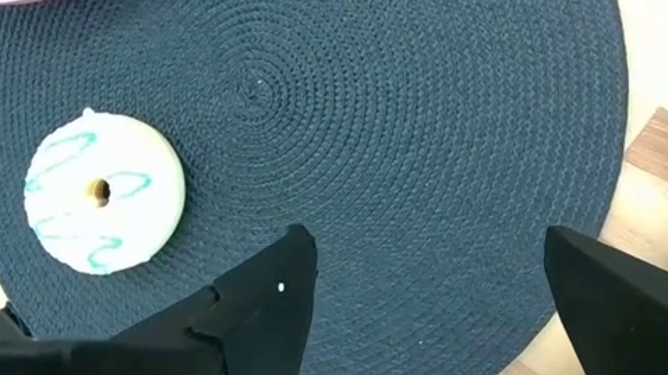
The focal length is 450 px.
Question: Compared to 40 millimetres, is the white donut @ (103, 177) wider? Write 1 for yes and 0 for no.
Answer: 1

